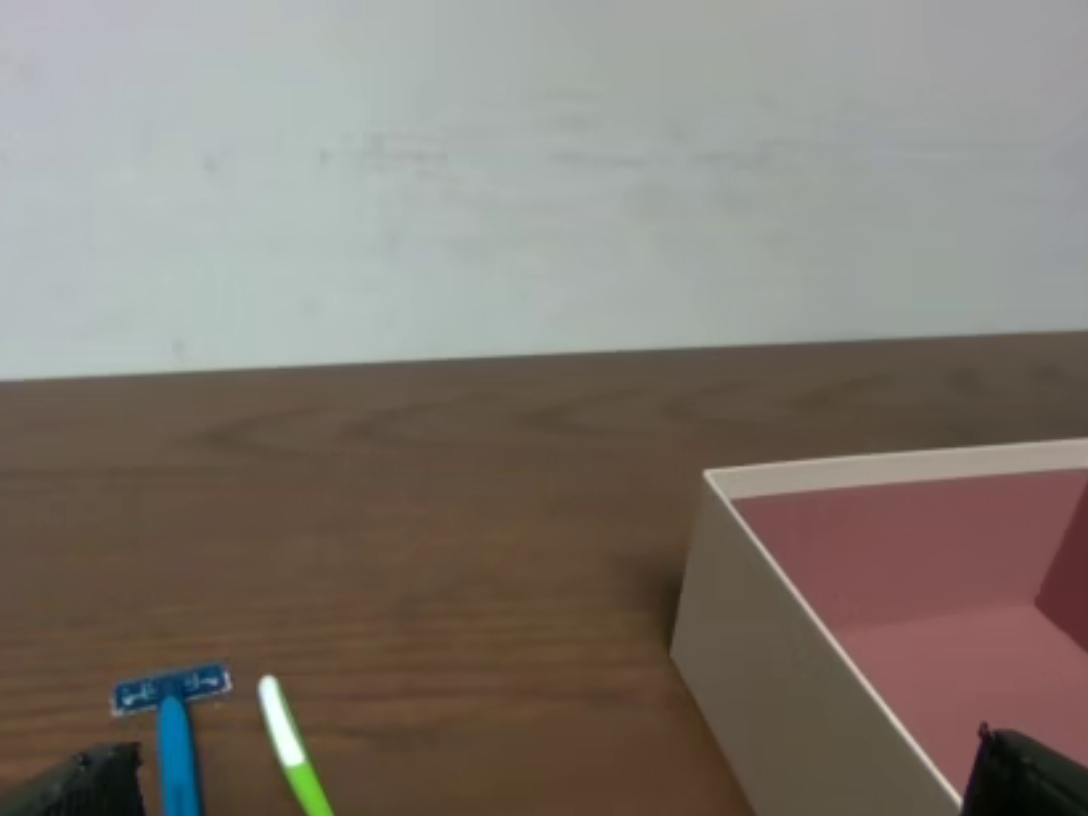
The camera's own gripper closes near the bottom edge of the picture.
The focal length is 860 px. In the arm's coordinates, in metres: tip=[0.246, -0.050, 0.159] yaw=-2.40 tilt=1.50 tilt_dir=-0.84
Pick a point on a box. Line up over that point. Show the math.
Box: pixel (941, 592)
Where the gripper would land: below the picture
Gap right in the picture ≈ 0.194 m
Gap up in the picture ≈ 0.244 m
Picture right, in the arm's axes = (cos(yaw), sin(yaw)) = (cos(-2.40), sin(-2.40)) = (-0.737, -0.675)
Picture up, in the arm's axes = (-sin(yaw), cos(yaw)) = (0.675, -0.737)
Move = gap right * picture right + gap up * picture up = 0.194 * (-0.737, -0.675) + 0.244 * (0.675, -0.737) = (0.022, -0.311) m
New position = tip + move = (0.246, -0.050) + (0.022, -0.311) = (0.268, -0.361) m
Length of the move = sqrt(0.022^2 + (-0.311)^2) = 0.312 m
Lined up to begin with (within 0.02 m)? 0.312 >= 0.02, so no
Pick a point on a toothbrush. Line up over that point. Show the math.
Toothbrush: pixel (300, 772)
Where the gripper would land: below the picture
Gap right in the picture ≈ -0.068 m
Gap up in the picture ≈ 0.139 m
Picture right, in the arm's axes = (cos(yaw), sin(yaw)) = (cos(-2.40), sin(-2.40)) = (-0.737, -0.675)
Picture up, in the arm's axes = (-sin(yaw), cos(yaw)) = (0.675, -0.737)
Move = gap right * picture right + gap up * picture up = -0.068 * (-0.737, -0.675) + 0.139 * (0.675, -0.737) = (0.144, -0.057) m
New position = tip + move = (0.246, -0.050) + (0.144, -0.057) = (0.390, -0.107) m
Length of the move = sqrt(0.144^2 + (-0.057)^2) = 0.155 m
Lined up to begin with (within 0.02 m)? 0.155 >= 0.02, so no
